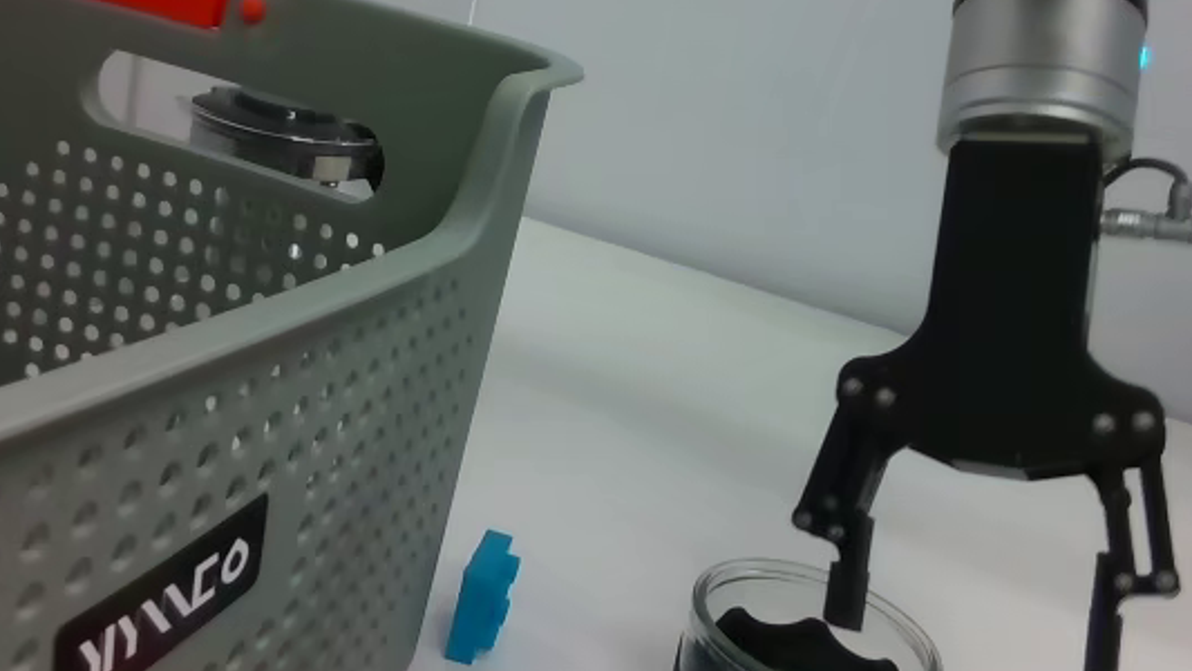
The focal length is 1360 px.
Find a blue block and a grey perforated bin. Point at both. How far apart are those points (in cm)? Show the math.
Blue block: pixel (479, 616), depth ≈ 43.2 cm
Grey perforated bin: pixel (215, 325), depth ≈ 23.4 cm
Offset in the image plane ≈ 10.8 cm
Depth offset = 43.2 − 23.4 = 19.8 cm
Straight-line distance = √(offset in the image plane² + depth offset²) = √(10.8² + 19.8²) = 22.6 cm
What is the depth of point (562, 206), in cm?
98.2
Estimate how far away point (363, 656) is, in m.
0.355
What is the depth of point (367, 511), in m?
0.326
